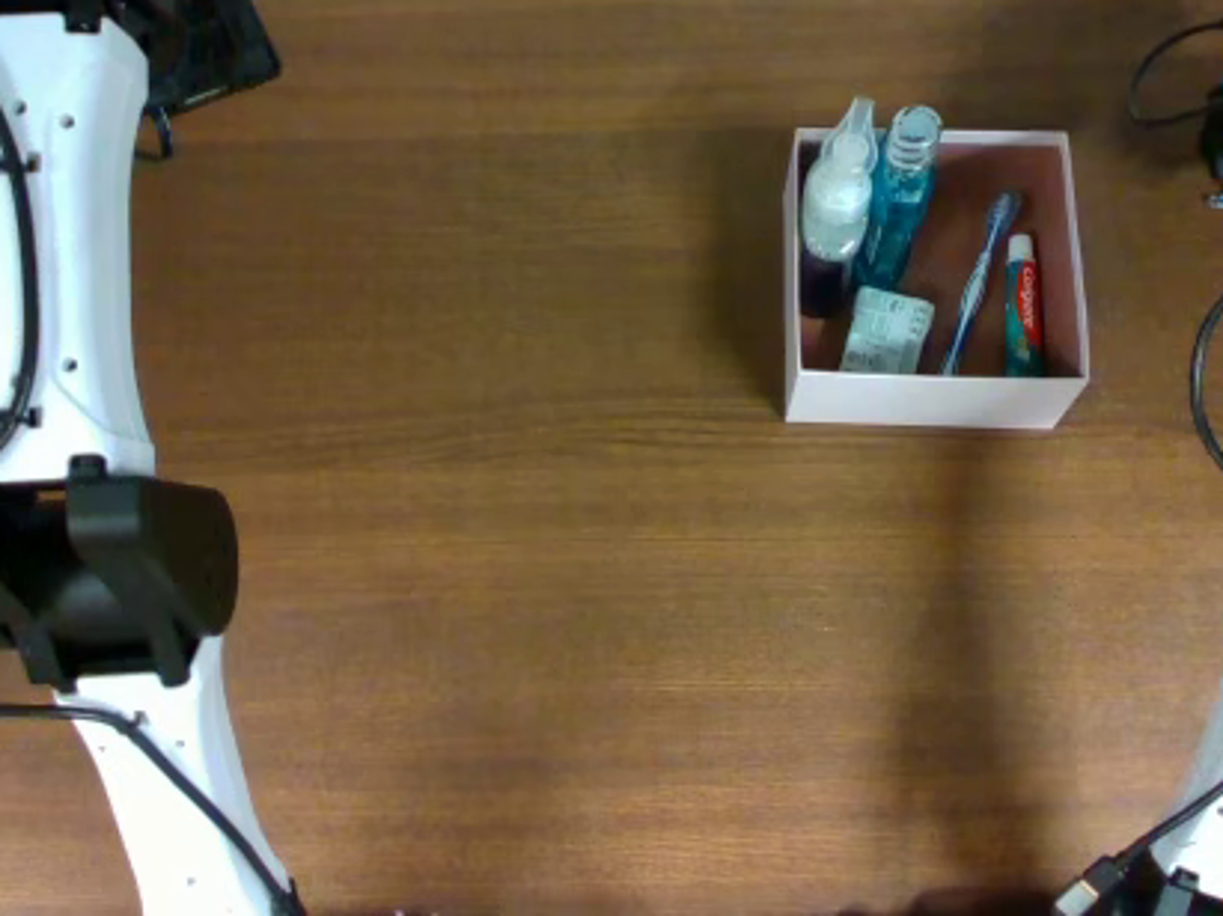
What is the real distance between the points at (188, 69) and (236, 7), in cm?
5.1
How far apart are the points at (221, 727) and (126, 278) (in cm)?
22.3
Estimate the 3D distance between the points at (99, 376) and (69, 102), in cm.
10.5
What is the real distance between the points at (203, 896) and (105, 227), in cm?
32.0
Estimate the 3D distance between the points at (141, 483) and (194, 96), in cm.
29.1
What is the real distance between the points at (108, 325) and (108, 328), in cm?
0.1
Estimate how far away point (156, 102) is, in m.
0.700
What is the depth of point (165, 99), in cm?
70.3
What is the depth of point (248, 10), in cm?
73.6
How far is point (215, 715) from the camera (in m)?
0.625
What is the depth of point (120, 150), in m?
0.539
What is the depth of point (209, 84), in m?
0.709
